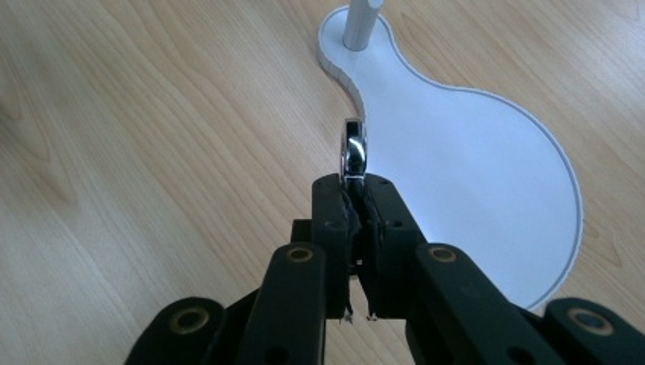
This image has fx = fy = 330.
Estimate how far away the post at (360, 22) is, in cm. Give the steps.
Real size: about 1.9 cm
Edge pixels: (346, 17), (372, 27)
Apparent size = sqrt((372 - 346)^2 + (27 - 17)^2) = 28 px
Distance = focal length * real size / apparent size = 330 * 1.9 / 28 = 22.4 cm
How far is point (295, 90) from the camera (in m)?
0.257
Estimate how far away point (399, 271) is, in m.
0.080
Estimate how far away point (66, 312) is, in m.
0.218
